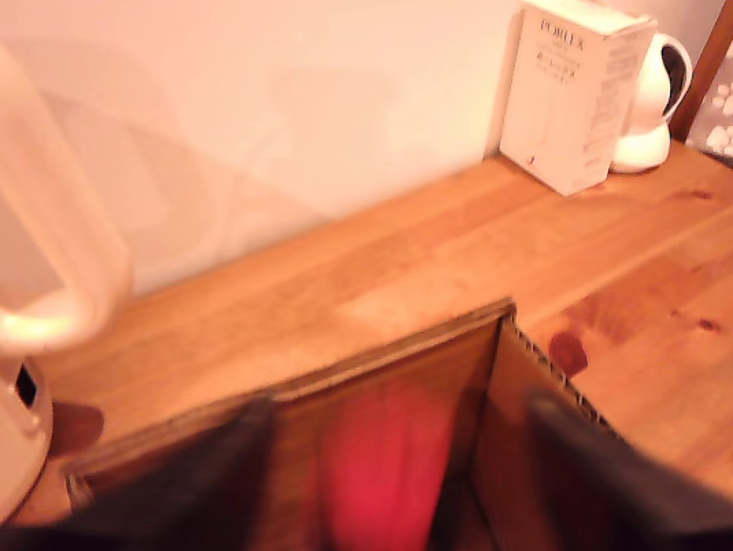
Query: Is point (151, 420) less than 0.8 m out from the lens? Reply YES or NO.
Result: YES
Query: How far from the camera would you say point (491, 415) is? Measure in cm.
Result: 25.0 cm
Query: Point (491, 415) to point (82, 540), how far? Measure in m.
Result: 0.204 m
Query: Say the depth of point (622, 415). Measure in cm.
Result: 37.3 cm
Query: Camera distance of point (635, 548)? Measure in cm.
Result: 8.2 cm
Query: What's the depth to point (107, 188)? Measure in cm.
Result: 40.9 cm
